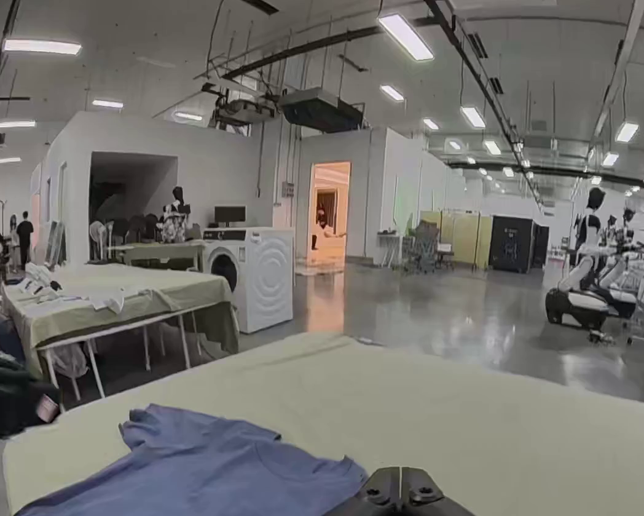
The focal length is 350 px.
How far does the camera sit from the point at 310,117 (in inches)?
281.44

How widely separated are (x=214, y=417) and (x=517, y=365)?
2242 millimetres

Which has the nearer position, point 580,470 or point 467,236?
point 580,470

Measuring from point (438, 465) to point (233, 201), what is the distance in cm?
792.7

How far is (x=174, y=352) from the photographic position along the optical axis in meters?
2.301

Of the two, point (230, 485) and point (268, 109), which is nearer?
point (230, 485)

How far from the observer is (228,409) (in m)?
0.745

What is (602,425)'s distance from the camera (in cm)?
55.8

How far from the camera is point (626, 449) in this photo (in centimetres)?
45.4

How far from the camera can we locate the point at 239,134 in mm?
8003

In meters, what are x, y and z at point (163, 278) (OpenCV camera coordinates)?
(-0.990, 0.089, 2.070)

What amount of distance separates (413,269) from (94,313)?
612.2 centimetres

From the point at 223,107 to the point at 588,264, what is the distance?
7452mm

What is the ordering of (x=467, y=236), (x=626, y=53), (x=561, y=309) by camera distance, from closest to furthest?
(x=561, y=309), (x=626, y=53), (x=467, y=236)

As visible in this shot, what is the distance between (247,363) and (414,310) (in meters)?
3.049

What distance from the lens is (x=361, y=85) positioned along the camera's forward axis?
8.372 metres

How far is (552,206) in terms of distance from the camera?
268.56 inches

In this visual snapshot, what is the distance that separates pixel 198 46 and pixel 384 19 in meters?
5.191

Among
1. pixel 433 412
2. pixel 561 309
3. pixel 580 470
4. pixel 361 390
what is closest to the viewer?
pixel 580 470

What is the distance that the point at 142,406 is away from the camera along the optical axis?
74.2 centimetres

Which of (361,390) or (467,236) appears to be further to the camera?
(467,236)

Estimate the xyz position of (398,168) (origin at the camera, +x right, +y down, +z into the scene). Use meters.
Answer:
(1.611, -2.006, 7.501)

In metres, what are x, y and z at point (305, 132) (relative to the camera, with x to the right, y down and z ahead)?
(-0.495, -3.102, 8.447)
